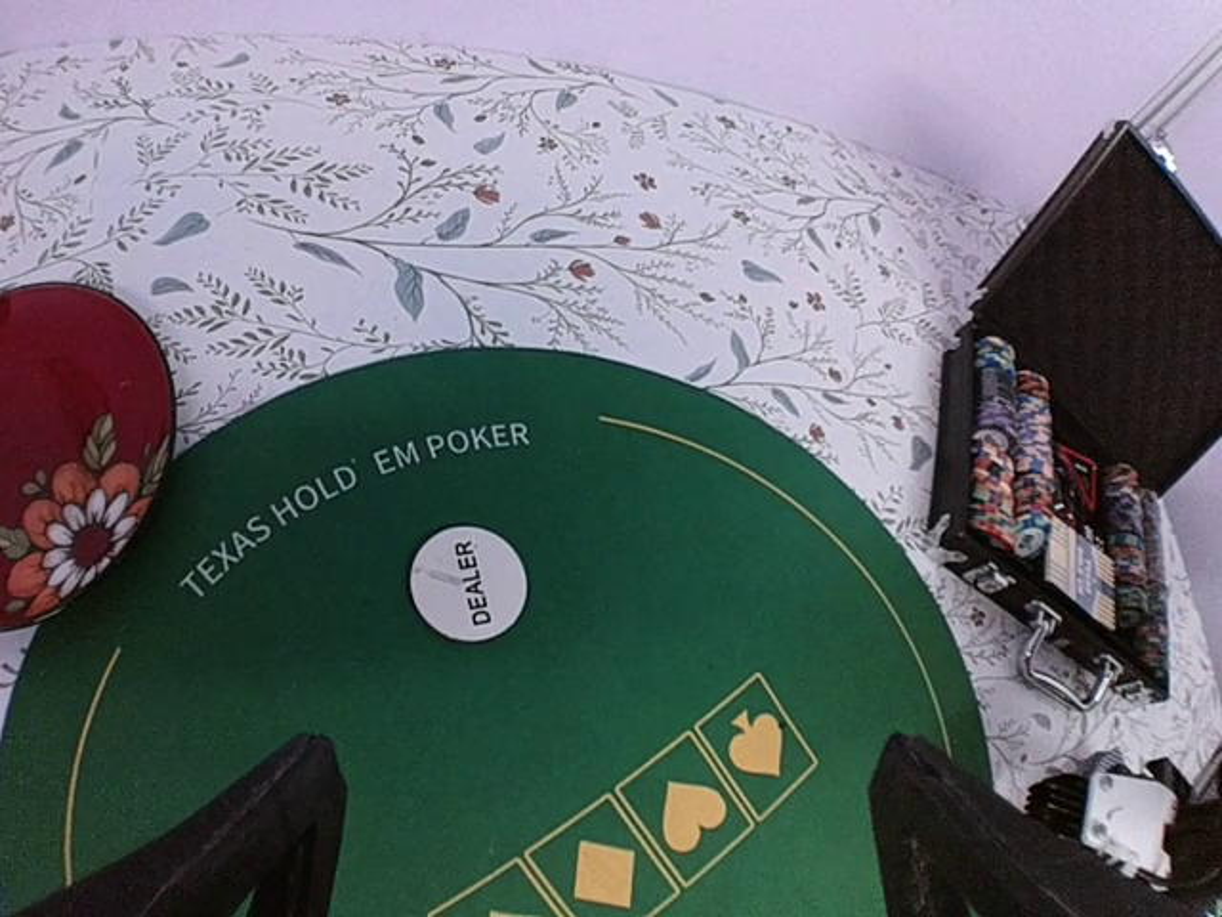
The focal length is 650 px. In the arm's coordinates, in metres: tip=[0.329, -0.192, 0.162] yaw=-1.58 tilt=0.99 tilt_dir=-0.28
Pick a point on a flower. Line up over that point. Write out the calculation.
Flower: at (79, 526)
Going straight down, the gripper lands at: (457, 771)
Gap right in the image ≈ -0.163 m
Gap up in the image ≈ 0.069 m
Image right, in the arm's axes = (cos(yaw), sin(yaw)) = (cos(-1.58), sin(-1.58)) = (-0.009, -1.000)
Image up, in the arm's axes = (-sin(yaw), cos(yaw)) = (1.000, -0.009)
Move = gap right * image right + gap up * image up = -0.163 * (-0.009, -1.000) + 0.069 * (1.000, -0.009) = (0.070, 0.162) m
New position = tip + move = (0.329, -0.192) + (0.070, 0.162) = (0.399, -0.030) m
Distance to move = sqrt(0.070^2 + 0.162^2) = 0.176 m
Lined up to begin with (within 0.02 m)? 0.176 >= 0.02, so no
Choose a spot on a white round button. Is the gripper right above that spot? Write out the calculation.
White round button: at (468, 577)
Going straight down, the gripper lands at: (457, 771)
Gap right in the image ≈ 0.000 m
Gap up in the image ≈ 0.076 m
Image right, in the arm's axes = (cos(yaw), sin(yaw)) = (cos(-1.58), sin(-1.58)) = (-0.009, -1.000)
Image up, in the arm's axes = (-sin(yaw), cos(yaw)) = (1.000, -0.009)
Move = gap right * image right + gap up * image up = 0.000 * (-0.009, -1.000) + 0.076 * (1.000, -0.009) = (0.076, -0.001) m
New position = tip + move = (0.329, -0.192) + (0.076, -0.001) = (0.405, -0.193) m
Distance to move = sqrt(0.076^2 + (-0.001)^2) = 0.076 m
Lined up (within 0.02 m)? 0.076 >= 0.02, so no
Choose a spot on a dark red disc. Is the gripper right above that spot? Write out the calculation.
Dark red disc: at (86, 392)
Going straight down, the gripper lands at: (457, 771)
Gap right in the image ≈ -0.180 m
Gap up in the image ≈ 0.126 m
Image right, in the arm's axes = (cos(yaw), sin(yaw)) = (cos(-1.58), sin(-1.58)) = (-0.009, -1.000)
Image up, in the arm's axes = (-sin(yaw), cos(yaw)) = (1.000, -0.009)
Move = gap right * image right + gap up * image up = -0.180 * (-0.009, -1.000) + 0.126 * (1.000, -0.009) = (0.128, 0.179) m
New position = tip + move = (0.329, -0.192) + (0.128, 0.179) = (0.457, -0.013) m
Distance to move = sqrt(0.128^2 + 0.179^2) = 0.220 m
Lined up (within 0.02 m)? 0.220 >= 0.02, so no
